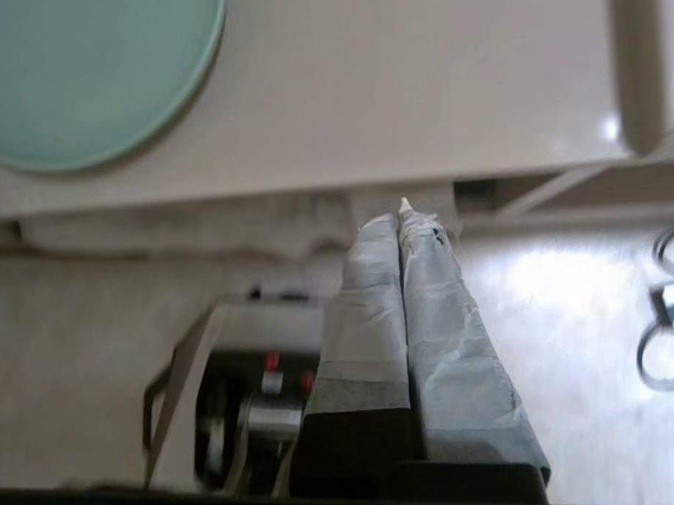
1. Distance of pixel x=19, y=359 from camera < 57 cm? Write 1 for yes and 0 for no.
0
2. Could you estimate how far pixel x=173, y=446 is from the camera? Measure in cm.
94.0 cm
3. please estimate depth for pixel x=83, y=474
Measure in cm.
131.4 cm
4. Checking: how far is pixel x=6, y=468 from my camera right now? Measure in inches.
53.4 in
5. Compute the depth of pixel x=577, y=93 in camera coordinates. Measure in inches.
9.3 in
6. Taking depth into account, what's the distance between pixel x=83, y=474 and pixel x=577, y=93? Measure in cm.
151.6 cm
